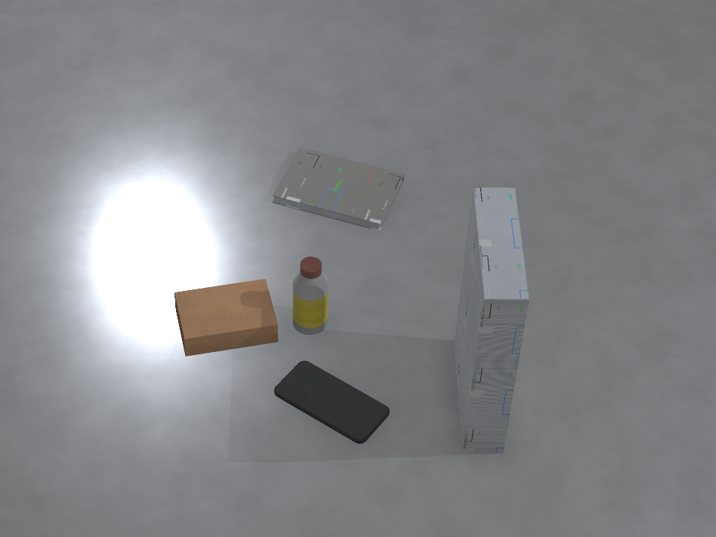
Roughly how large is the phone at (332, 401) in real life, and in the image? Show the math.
Physical span ≈ 14.9 cm
Opposite edges: (287, 375), (377, 428)
Span in pixels = √((377 - 287)² + (428 - 375)²) = 104 px
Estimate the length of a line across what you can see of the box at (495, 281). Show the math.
Physical span ≈ 35.6 cm
Opposite edges: (475, 452), (507, 187)
Span in pixels = √((507 - 475)² + (452 - 187)²) = 267 px
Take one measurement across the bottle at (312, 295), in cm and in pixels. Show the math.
Physical span ≈ 4.8 cm
Opposite edges: (292, 295), (327, 296)
Span in pixels = √((327 - 292)² + (296 - 295)²) = 35 px
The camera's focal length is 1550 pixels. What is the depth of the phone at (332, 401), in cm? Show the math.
Depth = focal length · physical span / span in pixels = 1550 · 14.9 / 104 = 222.1 cm
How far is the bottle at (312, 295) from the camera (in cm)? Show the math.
Depth = focal length · physical span / span in pixels = 1550 · 4.8 / 35 = 212.6 cm
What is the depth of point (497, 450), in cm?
205.3
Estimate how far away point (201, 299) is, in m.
2.18
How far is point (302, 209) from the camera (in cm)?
236.2
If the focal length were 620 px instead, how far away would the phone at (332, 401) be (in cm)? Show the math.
Depth = focal length · physical span / span in pixels = 620 · 14.9 / 104 = 88.8 cm
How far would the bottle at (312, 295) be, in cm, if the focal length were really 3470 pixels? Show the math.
Depth = focal length · physical span / span in pixels = 3470 · 4.8 / 35 = 475.9 cm
